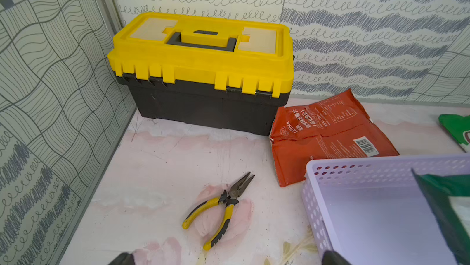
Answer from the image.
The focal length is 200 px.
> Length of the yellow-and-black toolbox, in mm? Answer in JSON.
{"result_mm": 348}
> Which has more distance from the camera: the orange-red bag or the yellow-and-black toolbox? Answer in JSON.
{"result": "orange-red bag"}
